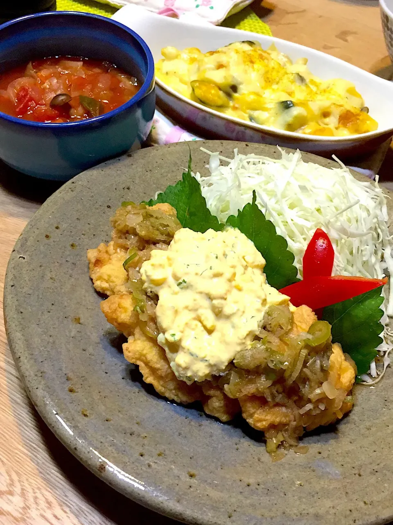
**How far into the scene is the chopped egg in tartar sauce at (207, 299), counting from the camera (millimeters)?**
About 348 mm

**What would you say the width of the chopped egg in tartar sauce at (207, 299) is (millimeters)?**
About 75 mm

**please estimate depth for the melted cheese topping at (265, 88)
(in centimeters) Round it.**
About 56 cm

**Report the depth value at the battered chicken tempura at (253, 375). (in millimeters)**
About 344 mm

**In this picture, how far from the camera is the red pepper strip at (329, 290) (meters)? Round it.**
About 0.38 m

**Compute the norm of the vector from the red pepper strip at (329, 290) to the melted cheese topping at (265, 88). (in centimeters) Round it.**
About 24 cm

